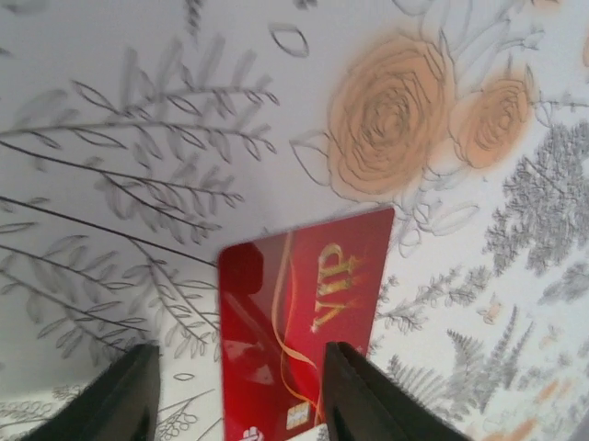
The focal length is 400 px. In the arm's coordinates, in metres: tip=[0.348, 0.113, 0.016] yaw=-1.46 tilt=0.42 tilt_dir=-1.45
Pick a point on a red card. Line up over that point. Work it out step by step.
Red card: at (299, 276)
Spot straight below the gripper: (227, 335)
Gap right in the picture ~ 0.022 m
Gap up in the picture ~ 0.013 m
Picture right, in the arm's axes = (cos(yaw), sin(yaw)) = (cos(-1.46), sin(-1.46)) = (0.111, -0.994)
Picture up, in the arm's axes = (-sin(yaw), cos(yaw)) = (0.994, 0.111)
Move = gap right * picture right + gap up * picture up = 0.022 * (0.111, -0.994) + 0.013 * (0.994, 0.111) = (0.015, -0.020) m
New position = tip + move = (0.348, 0.113) + (0.015, -0.020) = (0.363, 0.093) m
Length of the move = sqrt(0.015**2 + (-0.020)**2) = 0.025 m
Lined up before the move (within 0.02 m)? 0.025 >= 0.02, so no
